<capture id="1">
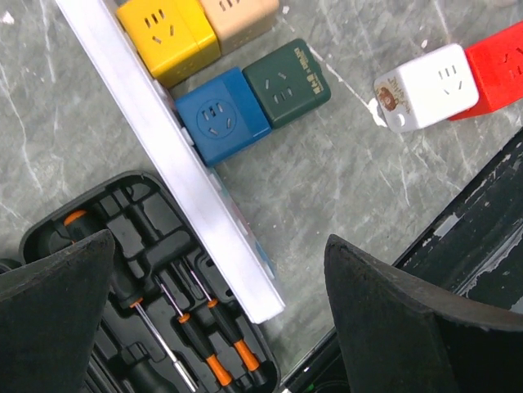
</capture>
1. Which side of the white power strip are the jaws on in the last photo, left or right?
right
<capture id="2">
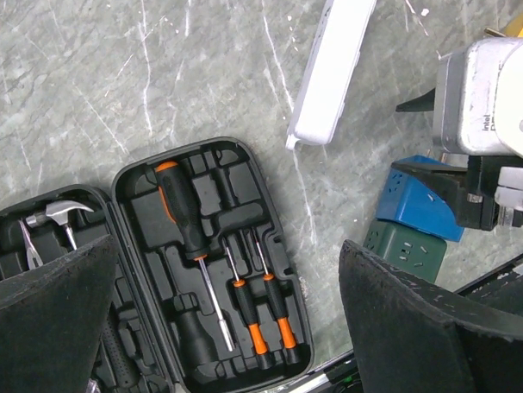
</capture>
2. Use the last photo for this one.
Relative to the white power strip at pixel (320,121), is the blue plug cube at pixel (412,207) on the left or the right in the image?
right
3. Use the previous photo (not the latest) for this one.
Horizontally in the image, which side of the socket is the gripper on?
left
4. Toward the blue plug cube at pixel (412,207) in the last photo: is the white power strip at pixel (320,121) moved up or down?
down
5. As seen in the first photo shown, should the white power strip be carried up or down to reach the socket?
up
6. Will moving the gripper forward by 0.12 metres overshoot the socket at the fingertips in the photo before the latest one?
nope
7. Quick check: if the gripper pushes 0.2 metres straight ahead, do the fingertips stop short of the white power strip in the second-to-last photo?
nope
